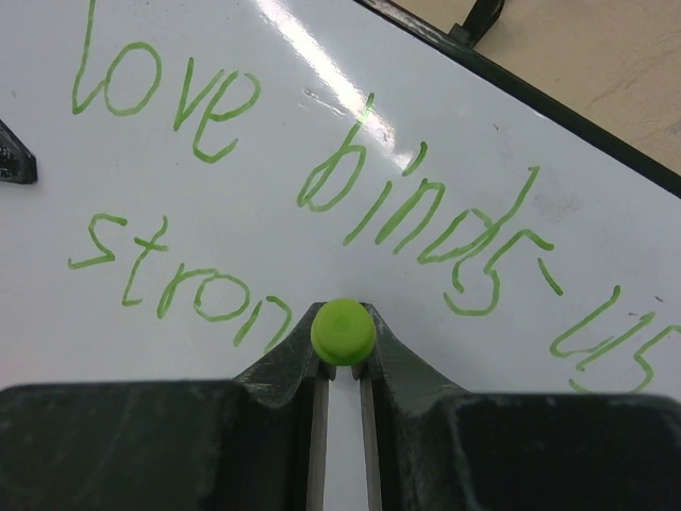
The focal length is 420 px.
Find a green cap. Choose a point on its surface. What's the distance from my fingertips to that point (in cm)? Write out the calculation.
Where the fingertips would meet: at (344, 312), depth ≈ 14.9 cm
Green cap: at (344, 330), depth ≈ 9.8 cm
Ahead = object depth - fingertip depth = 9.8 - 14.9 = -5.1 cm
Right of the fingertips ≈ 0.0 cm
Down from the fingertips ≈ -0.2 cm
Distance = √(ahead² + right² + down²) = √((-5.1)² + 0.0² + (-0.2)²) = 5.1 cm
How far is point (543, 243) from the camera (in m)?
0.15
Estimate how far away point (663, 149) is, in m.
0.28
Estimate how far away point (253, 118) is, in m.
0.16
